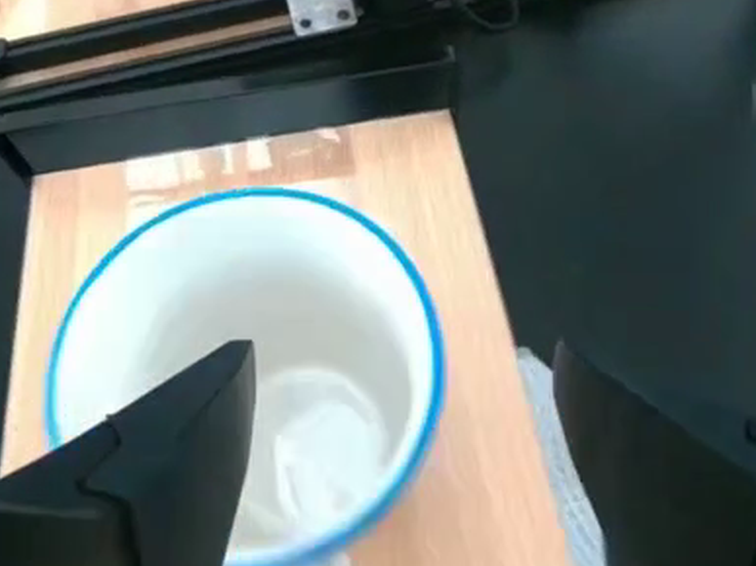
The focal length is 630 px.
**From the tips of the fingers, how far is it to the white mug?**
8.3 centimetres

